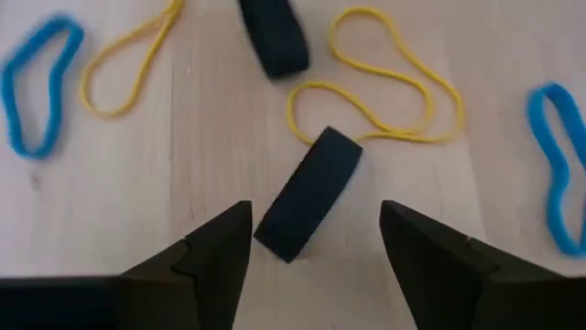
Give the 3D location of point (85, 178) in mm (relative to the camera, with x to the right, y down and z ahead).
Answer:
(-98, 7, 141)

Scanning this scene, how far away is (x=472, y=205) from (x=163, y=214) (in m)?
0.141

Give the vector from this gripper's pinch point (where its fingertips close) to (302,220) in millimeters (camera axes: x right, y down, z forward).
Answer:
(-6, 5, 13)

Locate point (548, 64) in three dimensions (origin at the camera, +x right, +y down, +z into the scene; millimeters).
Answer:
(130, -50, 149)

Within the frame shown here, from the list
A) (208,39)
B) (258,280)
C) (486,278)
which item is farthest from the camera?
(208,39)

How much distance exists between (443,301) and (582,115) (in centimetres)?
13.9

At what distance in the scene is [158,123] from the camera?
146mm

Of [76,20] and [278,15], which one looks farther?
[76,20]

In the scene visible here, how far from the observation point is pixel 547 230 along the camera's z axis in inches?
5.15

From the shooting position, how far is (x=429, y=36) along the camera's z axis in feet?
0.505

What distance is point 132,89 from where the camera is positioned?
150 mm

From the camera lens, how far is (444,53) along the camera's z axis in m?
0.151

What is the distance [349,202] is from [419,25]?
10.1 cm

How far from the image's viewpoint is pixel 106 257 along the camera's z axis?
13.2cm

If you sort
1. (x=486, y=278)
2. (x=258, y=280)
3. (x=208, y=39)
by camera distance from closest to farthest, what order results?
(x=486, y=278)
(x=258, y=280)
(x=208, y=39)

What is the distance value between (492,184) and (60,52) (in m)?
0.226

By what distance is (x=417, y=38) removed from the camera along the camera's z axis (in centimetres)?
15.4

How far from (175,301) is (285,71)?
113 mm

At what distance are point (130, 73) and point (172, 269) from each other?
5.11 inches

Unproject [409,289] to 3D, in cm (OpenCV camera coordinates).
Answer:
(3.4, 3.6, 8.6)

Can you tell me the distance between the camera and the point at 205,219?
0.135 m

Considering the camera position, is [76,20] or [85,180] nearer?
[85,180]

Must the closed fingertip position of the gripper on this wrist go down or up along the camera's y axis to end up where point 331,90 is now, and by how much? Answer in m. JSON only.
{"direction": "up", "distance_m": 0.055}

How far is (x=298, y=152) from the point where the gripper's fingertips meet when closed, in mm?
41

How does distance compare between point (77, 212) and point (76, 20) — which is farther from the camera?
point (76, 20)

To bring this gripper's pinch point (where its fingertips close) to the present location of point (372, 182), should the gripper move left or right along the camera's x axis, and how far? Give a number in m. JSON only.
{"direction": "right", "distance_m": 0.027}

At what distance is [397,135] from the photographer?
141mm
